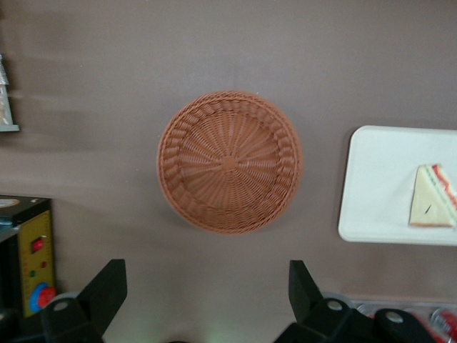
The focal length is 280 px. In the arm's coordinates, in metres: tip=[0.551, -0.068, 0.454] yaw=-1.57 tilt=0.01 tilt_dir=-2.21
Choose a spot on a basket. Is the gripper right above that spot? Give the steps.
Basket: pixel (229, 155)
Going straight down, the gripper lands at: (221, 164)
Offset right in the image ≈ 0.017 m
Offset up in the image ≈ 0.019 m
Image right, in the arm's axes = (cos(yaw), sin(yaw)) = (cos(-1.57), sin(-1.57)) = (0.001, -1.000)
Image up, in the arm's axes = (-sin(yaw), cos(yaw)) = (1.000, 0.001)
Move = offset right × image right + offset up × image up = 0.017 × (0.001, -1.000) + 0.019 × (1.000, 0.001) = (0.019, -0.017) m
Target = tip + move = (0.551, -0.068) + (0.019, -0.017) = (0.570, -0.085) m
Length of the move = √(0.019² + (-0.017)²) = 0.025 m
Lined up (within 0.02 m)? 0.025 ≥ 0.02, so no
